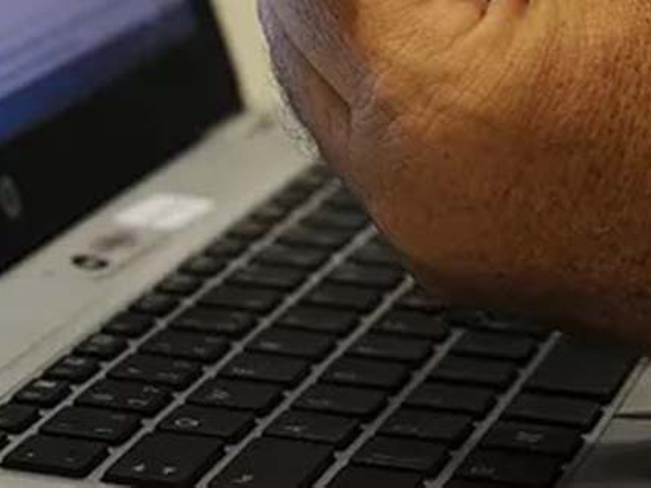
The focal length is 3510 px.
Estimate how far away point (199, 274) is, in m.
0.705
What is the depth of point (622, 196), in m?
0.599
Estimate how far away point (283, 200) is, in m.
0.768
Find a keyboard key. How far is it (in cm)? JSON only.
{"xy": [582, 370], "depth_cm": 66.4}
